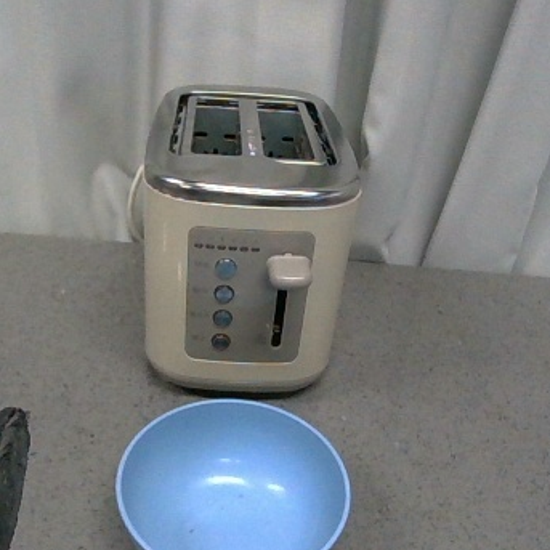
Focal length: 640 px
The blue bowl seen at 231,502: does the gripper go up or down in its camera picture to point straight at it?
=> down
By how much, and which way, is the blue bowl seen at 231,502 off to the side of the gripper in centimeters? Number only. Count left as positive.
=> +0.7
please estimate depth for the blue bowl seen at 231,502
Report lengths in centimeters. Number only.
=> 42.5
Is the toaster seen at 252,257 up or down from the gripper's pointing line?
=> down
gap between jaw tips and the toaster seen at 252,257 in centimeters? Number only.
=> 33.5
